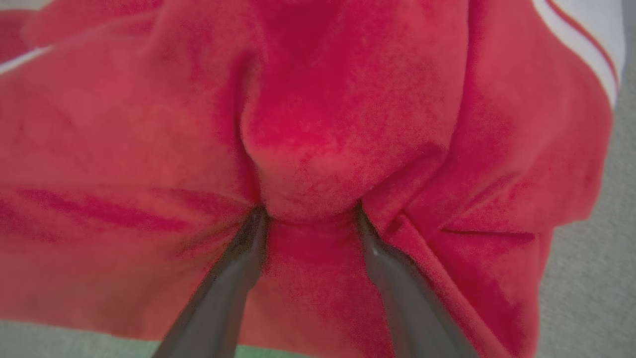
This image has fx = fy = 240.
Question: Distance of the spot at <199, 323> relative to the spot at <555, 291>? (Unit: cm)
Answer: 14.1 cm

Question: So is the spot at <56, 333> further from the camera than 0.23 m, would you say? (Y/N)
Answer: N

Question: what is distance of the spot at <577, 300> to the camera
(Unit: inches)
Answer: 4.0 in

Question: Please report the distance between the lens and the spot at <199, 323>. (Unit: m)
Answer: 0.057 m

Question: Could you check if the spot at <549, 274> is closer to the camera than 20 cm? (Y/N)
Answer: Y

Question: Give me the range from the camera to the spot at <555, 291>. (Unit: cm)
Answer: 10.2 cm

